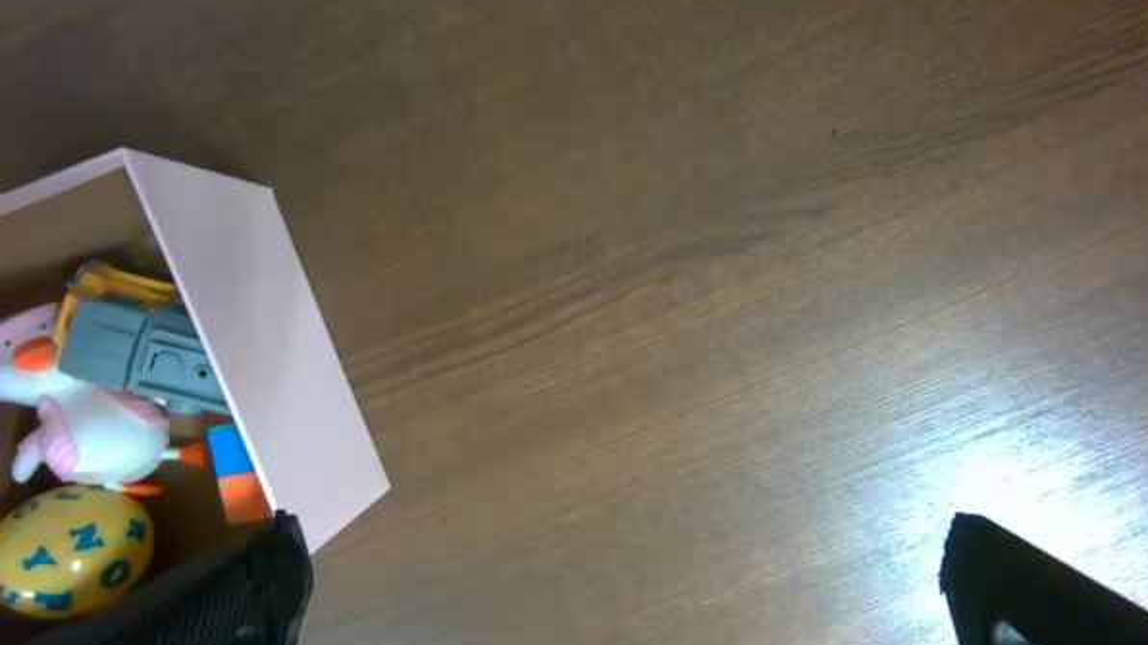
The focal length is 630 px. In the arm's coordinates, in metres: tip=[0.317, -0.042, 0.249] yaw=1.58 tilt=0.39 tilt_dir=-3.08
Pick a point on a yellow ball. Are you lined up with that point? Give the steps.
Yellow ball: pixel (79, 530)
Going straight down, the gripper lands at: (623, 368)
Gap right in the image ≈ -0.268 m
Gap up in the image ≈ -0.078 m
Image right, in the arm's axes = (cos(yaw), sin(yaw)) = (cos(1.58), sin(1.58)) = (-0.009, 1.000)
Image up, in the arm's axes = (-sin(yaw), cos(yaw)) = (-1.000, -0.009)
Move = gap right × image right + gap up × image up = -0.268 × (-0.009, 1.000) + (-0.078) × (-1.000, -0.009) = (0.080, -0.267) m
New position = tip + move = (0.317, -0.042) + (0.080, -0.267) = (0.397, -0.309) m
Length of the move = √(0.080² + (-0.267)²) = 0.279 m
Lined up (within 0.02 m)? 0.279 ≥ 0.02, so no
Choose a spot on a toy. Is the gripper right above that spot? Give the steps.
Toy: pixel (245, 505)
Going straight down, the gripper lands at: (623, 368)
Gap right in the image ≈ -0.188 m
Gap up in the image ≈ -0.065 m
Image right, in the arm's axes = (cos(yaw), sin(yaw)) = (cos(1.58), sin(1.58)) = (-0.009, 1.000)
Image up, in the arm's axes = (-sin(yaw), cos(yaw)) = (-1.000, -0.009)
Move = gap right × image right + gap up × image up = -0.188 × (-0.009, 1.000) + (-0.065) × (-1.000, -0.009) = (0.067, -0.187) m
New position = tip + move = (0.317, -0.042) + (0.067, -0.187) = (0.384, -0.229) m
Length of the move = √(0.067² + (-0.187)²) = 0.199 m
Lined up (within 0.02 m)? 0.199 ≥ 0.02, so no
